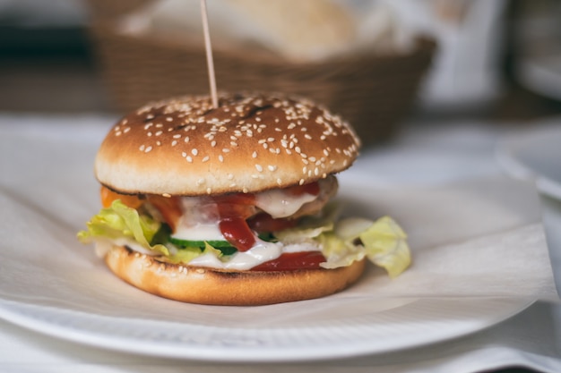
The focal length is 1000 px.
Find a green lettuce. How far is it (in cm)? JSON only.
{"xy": [309, 229], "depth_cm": 44.5}
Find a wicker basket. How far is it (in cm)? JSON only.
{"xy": [245, 70], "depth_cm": 63.4}
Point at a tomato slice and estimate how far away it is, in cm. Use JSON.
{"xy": [292, 262], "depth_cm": 42.6}
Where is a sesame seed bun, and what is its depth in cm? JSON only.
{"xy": [224, 146], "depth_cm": 41.4}
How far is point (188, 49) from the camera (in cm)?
65.8
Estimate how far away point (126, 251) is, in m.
0.436
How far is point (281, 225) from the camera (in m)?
0.441
